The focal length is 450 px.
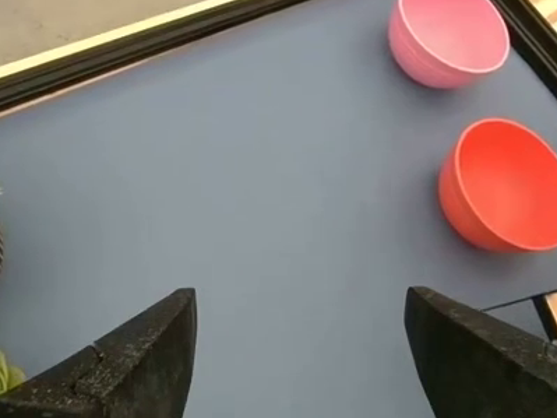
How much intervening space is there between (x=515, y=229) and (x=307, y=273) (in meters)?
0.248

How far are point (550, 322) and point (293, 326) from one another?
0.205 m

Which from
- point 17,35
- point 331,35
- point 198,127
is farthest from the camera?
point 17,35

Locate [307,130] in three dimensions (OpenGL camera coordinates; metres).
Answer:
(0.032, 0.087, -0.512)

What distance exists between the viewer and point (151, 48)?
1.580 ft

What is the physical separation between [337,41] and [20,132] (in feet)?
1.258

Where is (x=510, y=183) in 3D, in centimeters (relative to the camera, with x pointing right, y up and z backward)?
(26.8, 2.9, -53.4)

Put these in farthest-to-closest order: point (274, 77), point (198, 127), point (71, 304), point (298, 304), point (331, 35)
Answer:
1. point (331, 35)
2. point (274, 77)
3. point (198, 127)
4. point (298, 304)
5. point (71, 304)

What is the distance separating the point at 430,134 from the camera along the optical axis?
0.570 metres

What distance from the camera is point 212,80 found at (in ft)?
1.636

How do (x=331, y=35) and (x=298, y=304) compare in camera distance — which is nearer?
(x=298, y=304)

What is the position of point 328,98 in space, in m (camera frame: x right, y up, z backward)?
(0.058, 0.129, -0.540)

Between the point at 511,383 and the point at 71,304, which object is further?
the point at 71,304

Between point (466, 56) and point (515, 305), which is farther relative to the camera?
point (466, 56)

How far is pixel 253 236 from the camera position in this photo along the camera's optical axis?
1.444 ft

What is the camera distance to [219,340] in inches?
15.39

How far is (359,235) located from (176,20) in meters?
0.306

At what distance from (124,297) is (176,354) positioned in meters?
0.321

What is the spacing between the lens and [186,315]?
0.089m

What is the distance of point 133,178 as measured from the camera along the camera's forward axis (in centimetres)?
42.5

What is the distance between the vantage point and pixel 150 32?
1.579 feet

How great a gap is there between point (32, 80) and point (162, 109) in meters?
0.122

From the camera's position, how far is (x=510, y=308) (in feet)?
1.644
